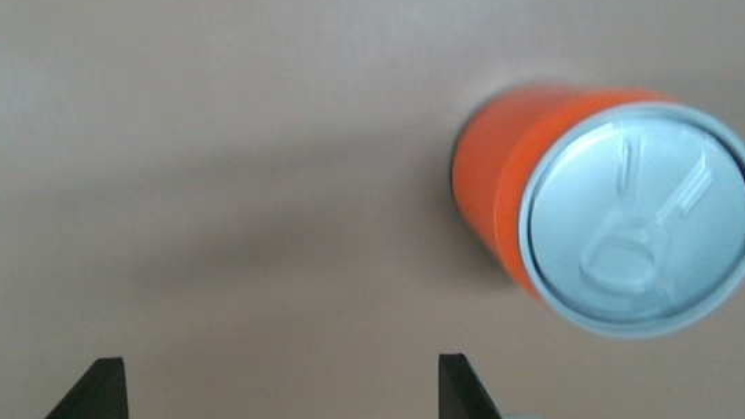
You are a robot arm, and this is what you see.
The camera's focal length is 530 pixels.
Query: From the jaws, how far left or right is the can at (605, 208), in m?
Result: Right by 0.212 meters
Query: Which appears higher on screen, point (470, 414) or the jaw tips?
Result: The jaw tips
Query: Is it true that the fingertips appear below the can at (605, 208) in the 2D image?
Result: Yes
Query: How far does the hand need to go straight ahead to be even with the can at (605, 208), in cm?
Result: ~20.3 centimeters
